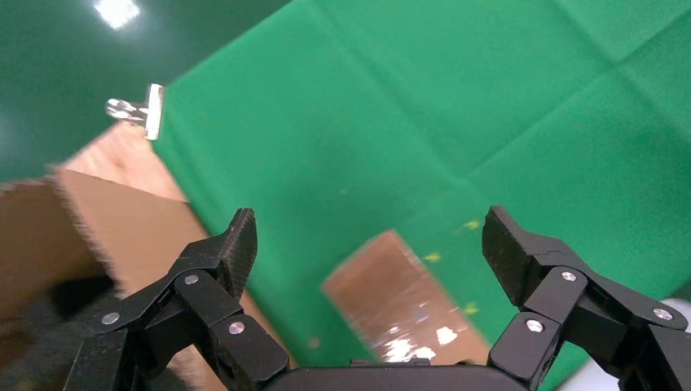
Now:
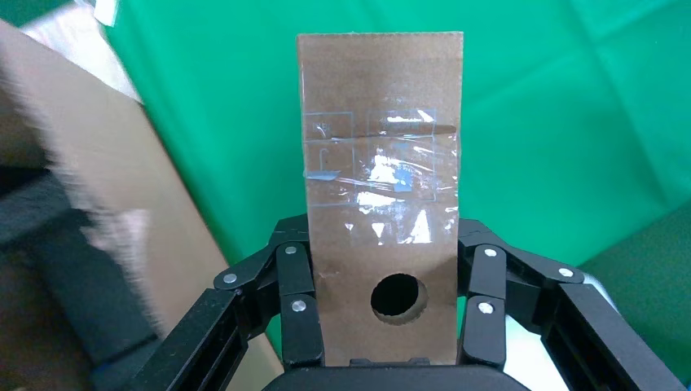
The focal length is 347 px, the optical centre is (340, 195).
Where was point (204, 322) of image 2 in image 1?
on the gripper
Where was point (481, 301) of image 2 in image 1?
on the gripper
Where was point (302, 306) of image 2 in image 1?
on the gripper
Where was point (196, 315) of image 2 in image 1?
on the gripper
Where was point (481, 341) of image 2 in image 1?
on the gripper
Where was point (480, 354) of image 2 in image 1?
on the gripper
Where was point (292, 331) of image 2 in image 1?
on the gripper
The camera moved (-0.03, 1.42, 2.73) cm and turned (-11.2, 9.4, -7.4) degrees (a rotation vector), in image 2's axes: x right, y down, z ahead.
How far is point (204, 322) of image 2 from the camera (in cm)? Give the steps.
In image 1: it moves with the camera, so can't triangulate
Depth ≈ 9.1 cm
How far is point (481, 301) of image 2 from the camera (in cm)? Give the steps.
In image 1: it moves with the camera, so can't triangulate
Depth ≈ 9.4 cm
